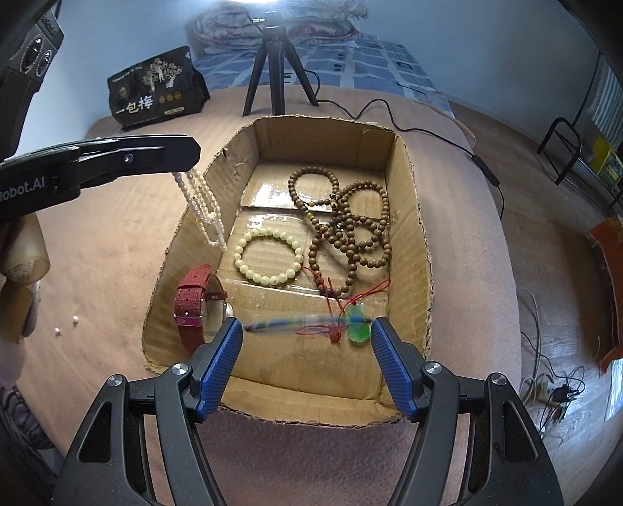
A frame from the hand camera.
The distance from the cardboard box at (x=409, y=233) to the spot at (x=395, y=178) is 7.6 centimetres.
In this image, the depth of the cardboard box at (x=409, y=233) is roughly 17.7 centimetres.
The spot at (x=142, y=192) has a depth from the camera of 27.6 centimetres.
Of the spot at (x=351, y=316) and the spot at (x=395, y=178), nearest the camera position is the spot at (x=351, y=316).
